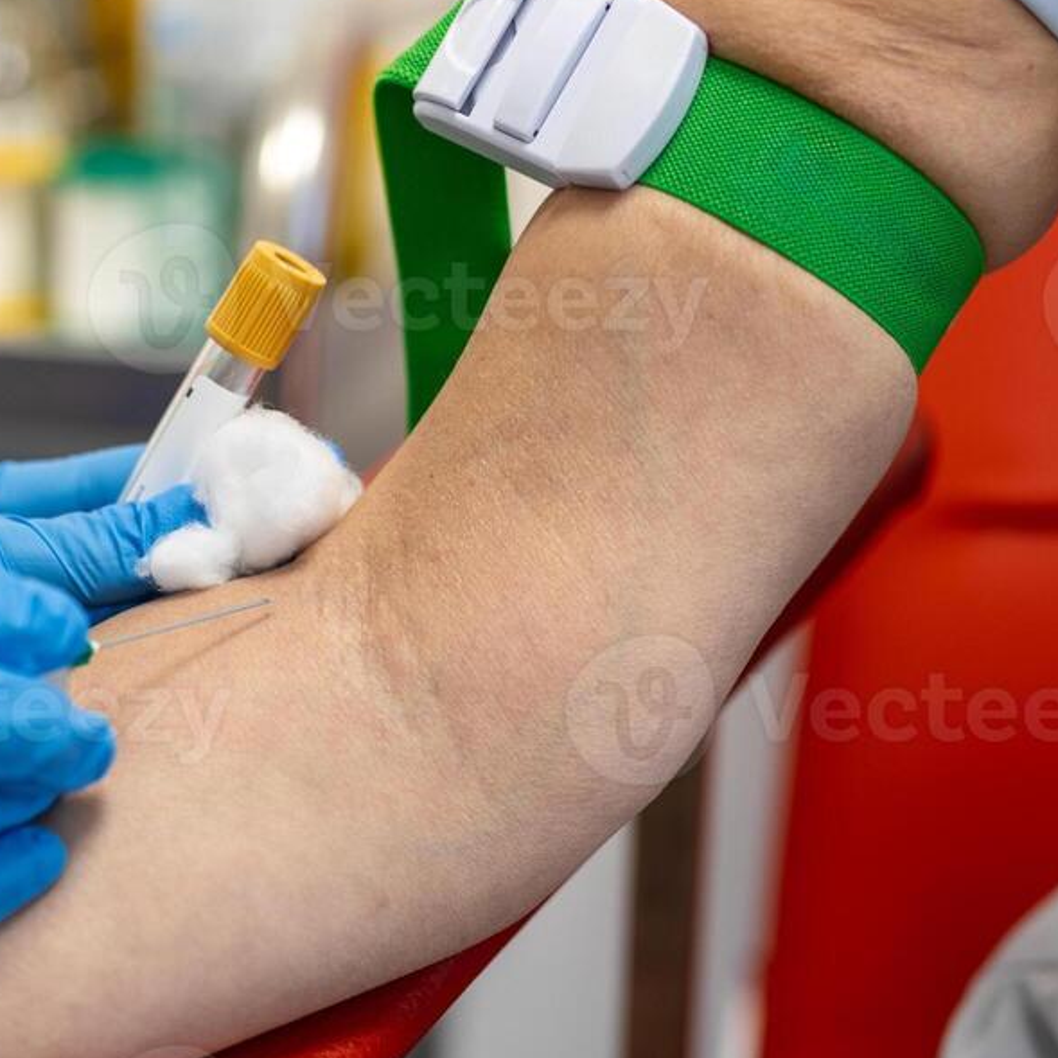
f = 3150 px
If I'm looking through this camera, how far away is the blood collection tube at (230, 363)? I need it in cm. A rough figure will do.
about 65 cm
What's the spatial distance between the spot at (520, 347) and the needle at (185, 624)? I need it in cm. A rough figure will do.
about 8 cm
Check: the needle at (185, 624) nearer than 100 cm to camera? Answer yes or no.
yes
